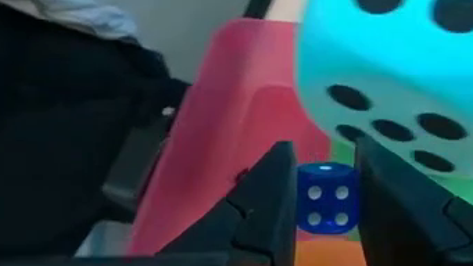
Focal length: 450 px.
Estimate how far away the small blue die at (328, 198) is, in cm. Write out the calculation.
Real size ≈ 1.5 cm
Edge pixels: (328, 164), (328, 234)
Apparent size = 234 - 164 = 70 px
Depth = focal length × real size / apparent size = 450 × 1.5 / 70 = 9.6 cm
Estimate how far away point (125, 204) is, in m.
0.256
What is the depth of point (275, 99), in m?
0.321
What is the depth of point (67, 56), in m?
0.635
